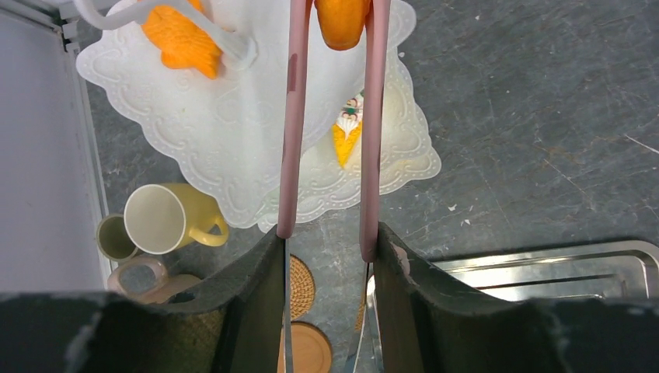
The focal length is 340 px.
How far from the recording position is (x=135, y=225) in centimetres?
39.2

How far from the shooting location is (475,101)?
1.349 feet

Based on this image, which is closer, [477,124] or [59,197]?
[477,124]

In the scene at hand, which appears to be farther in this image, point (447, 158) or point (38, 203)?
point (38, 203)

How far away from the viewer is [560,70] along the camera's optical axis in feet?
1.288

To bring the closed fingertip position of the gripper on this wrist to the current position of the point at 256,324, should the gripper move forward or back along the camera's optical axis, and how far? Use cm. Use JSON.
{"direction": "back", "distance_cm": 7.1}

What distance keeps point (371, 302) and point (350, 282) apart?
1.48 inches

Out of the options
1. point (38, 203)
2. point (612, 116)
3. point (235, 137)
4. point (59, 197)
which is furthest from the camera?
point (59, 197)

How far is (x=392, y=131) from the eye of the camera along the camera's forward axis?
300 millimetres

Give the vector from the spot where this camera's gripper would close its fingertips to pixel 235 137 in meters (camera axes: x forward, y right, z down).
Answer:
(0.047, -0.056, -0.048)

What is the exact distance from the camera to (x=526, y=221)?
410 mm

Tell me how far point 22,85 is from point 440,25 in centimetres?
58.2

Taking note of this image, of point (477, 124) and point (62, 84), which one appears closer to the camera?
point (477, 124)

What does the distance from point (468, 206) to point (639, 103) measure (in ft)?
0.721

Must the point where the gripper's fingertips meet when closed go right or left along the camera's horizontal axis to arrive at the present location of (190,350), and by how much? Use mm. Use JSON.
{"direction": "left", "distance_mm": 20}

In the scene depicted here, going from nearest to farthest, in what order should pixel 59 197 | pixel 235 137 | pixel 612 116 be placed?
pixel 235 137 < pixel 612 116 < pixel 59 197

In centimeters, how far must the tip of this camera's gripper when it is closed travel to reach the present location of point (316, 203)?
28.2

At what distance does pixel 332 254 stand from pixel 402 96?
0.241 m

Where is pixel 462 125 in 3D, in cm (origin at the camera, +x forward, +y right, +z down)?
(41.5, 15.8, -7.7)

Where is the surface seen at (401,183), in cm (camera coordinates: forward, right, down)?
(40.9, 8.1, -0.6)

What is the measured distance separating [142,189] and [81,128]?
237 mm

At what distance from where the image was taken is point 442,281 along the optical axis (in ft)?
0.275

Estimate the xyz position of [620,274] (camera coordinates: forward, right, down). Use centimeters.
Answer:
(39.5, 33.9, 10.3)

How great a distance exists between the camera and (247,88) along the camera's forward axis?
0.193m

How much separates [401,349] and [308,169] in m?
0.244

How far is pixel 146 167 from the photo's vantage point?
49.3 centimetres

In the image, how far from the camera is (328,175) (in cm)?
31.0
